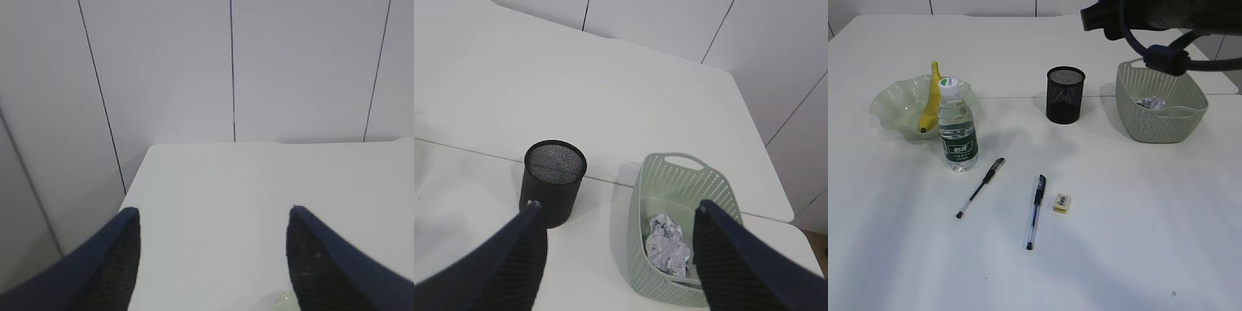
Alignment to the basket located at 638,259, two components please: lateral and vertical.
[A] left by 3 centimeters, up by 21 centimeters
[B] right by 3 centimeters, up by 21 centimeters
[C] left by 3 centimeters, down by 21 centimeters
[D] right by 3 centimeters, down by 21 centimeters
D

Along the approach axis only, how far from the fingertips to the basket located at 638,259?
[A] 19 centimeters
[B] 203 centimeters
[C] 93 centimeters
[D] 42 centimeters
A

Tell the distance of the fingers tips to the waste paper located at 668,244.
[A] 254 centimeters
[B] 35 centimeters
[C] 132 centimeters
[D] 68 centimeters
B

